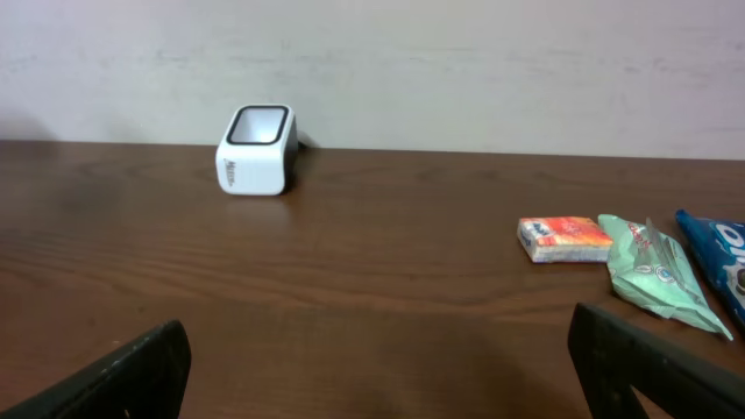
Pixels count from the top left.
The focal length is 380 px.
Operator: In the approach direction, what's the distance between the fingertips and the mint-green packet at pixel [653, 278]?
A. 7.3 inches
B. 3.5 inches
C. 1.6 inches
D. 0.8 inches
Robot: A
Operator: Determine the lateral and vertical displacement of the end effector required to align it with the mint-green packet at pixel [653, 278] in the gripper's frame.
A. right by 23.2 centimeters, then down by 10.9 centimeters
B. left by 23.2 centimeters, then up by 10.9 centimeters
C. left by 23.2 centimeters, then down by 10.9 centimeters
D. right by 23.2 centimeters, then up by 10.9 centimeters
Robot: A
